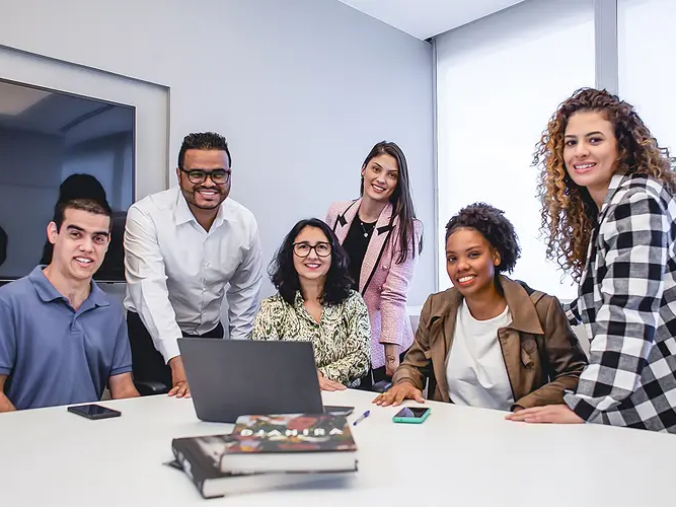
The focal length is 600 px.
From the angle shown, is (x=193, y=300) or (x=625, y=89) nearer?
(x=193, y=300)

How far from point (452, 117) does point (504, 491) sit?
3796 mm

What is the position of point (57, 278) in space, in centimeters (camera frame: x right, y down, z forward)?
(-84, 7, 183)

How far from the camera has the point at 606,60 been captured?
3.44m

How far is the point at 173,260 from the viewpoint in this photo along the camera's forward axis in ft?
7.70

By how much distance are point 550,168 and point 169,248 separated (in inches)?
55.7

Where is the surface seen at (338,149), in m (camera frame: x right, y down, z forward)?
(0.00, -0.65, 3.75)

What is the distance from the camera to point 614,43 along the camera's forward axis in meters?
3.42

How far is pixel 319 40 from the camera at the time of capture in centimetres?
364

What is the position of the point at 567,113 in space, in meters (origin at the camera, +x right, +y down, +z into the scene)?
(0.61, -0.37, 1.59)

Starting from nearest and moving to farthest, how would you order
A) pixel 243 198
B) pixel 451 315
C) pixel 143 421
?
pixel 143 421 → pixel 451 315 → pixel 243 198

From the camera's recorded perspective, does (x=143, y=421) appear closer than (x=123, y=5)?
Yes

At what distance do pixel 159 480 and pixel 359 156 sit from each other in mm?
3161

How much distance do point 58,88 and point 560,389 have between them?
2.25m

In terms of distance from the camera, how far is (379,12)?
3960mm

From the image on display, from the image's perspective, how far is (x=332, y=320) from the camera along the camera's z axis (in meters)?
2.09

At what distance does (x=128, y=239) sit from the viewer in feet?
7.46

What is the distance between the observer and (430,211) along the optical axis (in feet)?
14.5

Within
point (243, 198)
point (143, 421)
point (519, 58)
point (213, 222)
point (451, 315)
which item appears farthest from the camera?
point (519, 58)

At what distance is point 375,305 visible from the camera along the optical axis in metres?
2.54

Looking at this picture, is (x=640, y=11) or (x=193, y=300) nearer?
(x=193, y=300)

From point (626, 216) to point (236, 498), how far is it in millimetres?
990

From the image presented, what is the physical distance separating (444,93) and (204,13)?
6.59 ft
